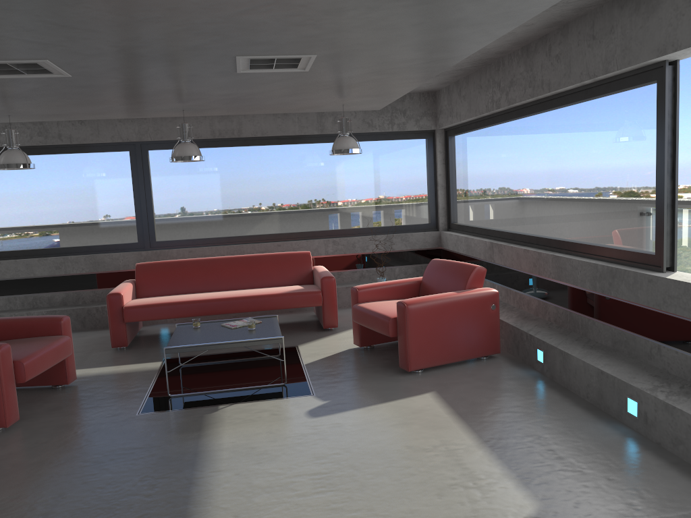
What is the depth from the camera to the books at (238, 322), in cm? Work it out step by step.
Opposite edges: (221, 324), (261, 320)
Physical size parallel to the image plane ≈ 39.3 cm
Size in the image = √((261 − 221)² + (324 − 320)²) = 40 px
Focal length ≈ 600 px
Distance = focal length × physical size / size in the image = 600 × 39.3 / 40 = 589.5 cm
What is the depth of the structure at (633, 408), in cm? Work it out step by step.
Opposite edges: (627, 397), (636, 417)
Physical size parallel to the image plane ≈ 14.6 cm
Size in the image = √((636 − 627)² + (417 − 397)²) = 22 px
Distance = focal length × physical size / size in the image = 600 × 14.6 / 22 = 398.2 cm
